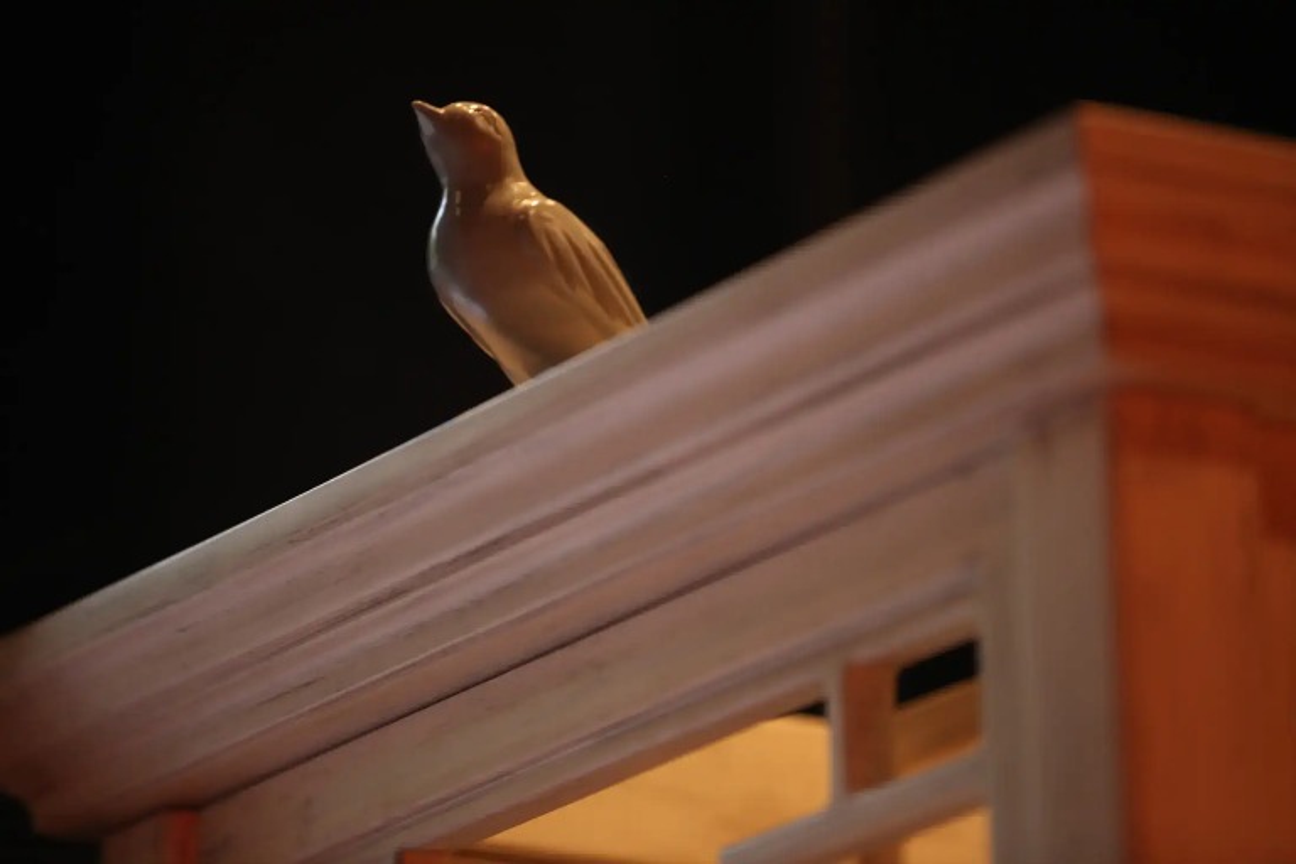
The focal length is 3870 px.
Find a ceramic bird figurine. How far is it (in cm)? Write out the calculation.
Pixel: (515, 250)
Edge pixels: (421, 102), (572, 355)
Apparent size = sqrt((572 - 421)^2 + (355 - 102)^2) = 295 px
True size ≈ 12.0 cm
Distance = focal length * true size / apparent size = 3870 * 12.0 / 295 = 157.4 cm
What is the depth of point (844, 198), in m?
2.144
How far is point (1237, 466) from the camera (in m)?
1.217
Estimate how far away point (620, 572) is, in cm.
138.5
